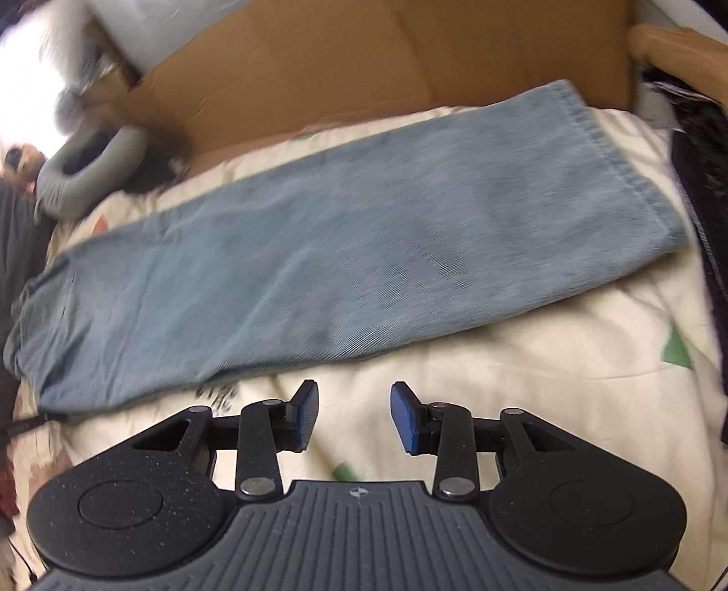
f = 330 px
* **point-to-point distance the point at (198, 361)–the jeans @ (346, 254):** 15.1cm
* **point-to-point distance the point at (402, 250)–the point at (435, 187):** 6.9cm
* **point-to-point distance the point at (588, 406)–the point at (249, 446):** 16.5cm
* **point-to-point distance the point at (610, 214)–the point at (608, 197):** 1.5cm
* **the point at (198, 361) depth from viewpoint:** 25.5cm
